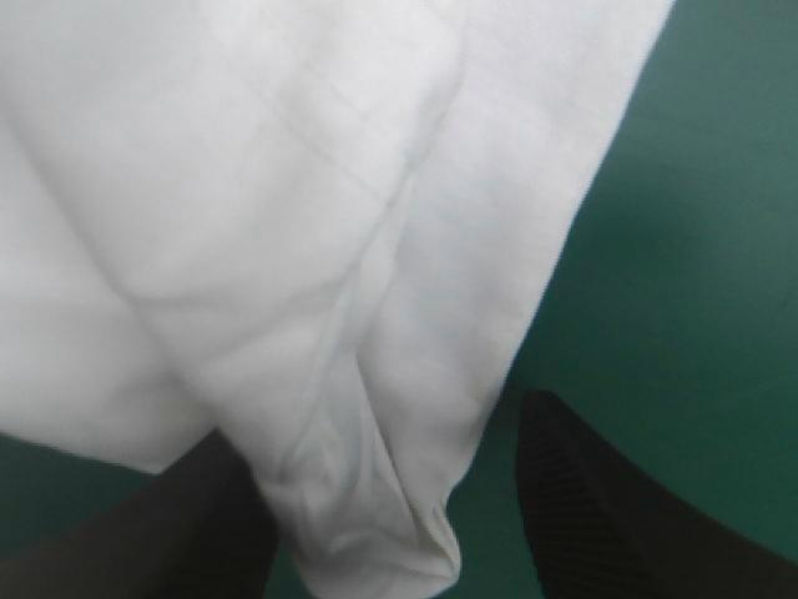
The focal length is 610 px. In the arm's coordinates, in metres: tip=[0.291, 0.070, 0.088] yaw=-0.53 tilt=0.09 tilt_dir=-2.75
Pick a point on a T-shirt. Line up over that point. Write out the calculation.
T-shirt: pixel (375, 525)
Where the gripper would land: (405, 423)
Gap right in the image ~ -0.004 m
Gap up in the image ~ -0.020 m
Image right, in the arm's axes = (cos(yaw), sin(yaw)) = (cos(-0.53), sin(-0.53)) = (0.863, -0.506)
Image up, in the arm's axes = (-sin(yaw), cos(yaw)) = (0.506, 0.863)
Move = gap right * image right + gap up * image up = -0.004 * (0.863, -0.506) + (-0.020) * (0.506, 0.863) = (-0.014, -0.015) m
New position = tip + move = (0.291, 0.070) + (-0.014, -0.015) = (0.277, 0.055) m
Length of the move = sqrt((-0.014)**2 + (-0.015)**2) = 0.021 m
Lined up already (within 0.02 m)? 0.021 >= 0.02, so no
